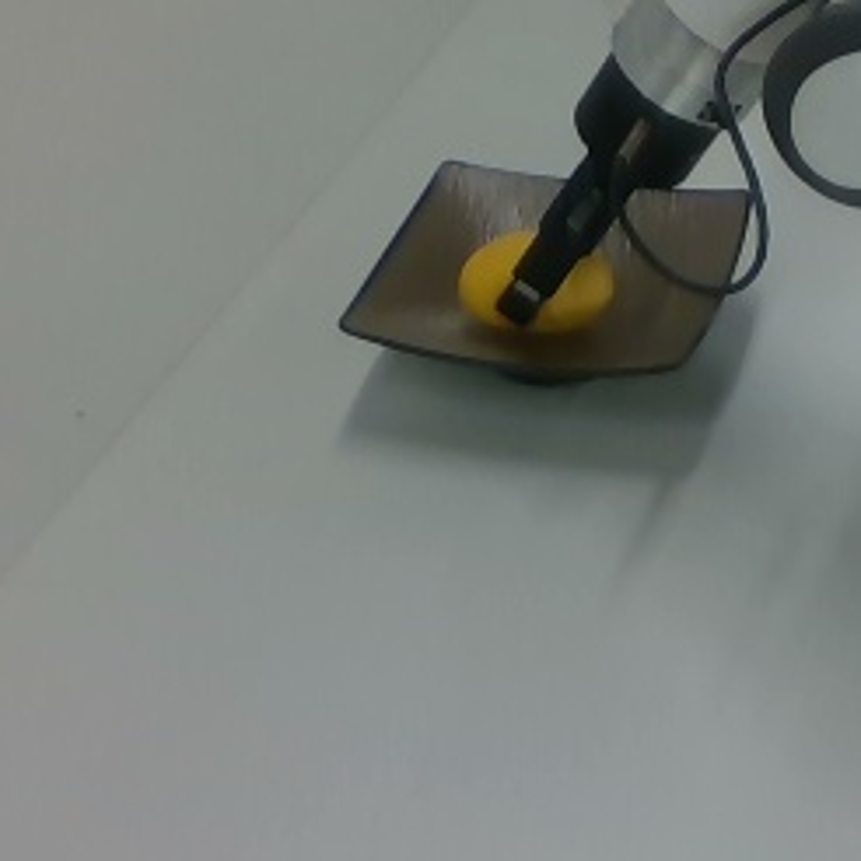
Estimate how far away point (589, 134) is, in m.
1.17
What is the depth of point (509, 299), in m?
1.24
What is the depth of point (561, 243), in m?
1.17
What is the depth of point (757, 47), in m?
1.10
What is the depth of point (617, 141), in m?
1.16
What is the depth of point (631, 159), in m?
1.16
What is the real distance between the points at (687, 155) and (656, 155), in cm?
1.8
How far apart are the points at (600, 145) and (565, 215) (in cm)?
4.3
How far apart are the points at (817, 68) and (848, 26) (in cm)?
2.4
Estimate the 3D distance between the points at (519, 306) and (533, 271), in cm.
4.1
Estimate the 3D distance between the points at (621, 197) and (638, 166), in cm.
4.1
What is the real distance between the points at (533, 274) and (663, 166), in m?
0.10
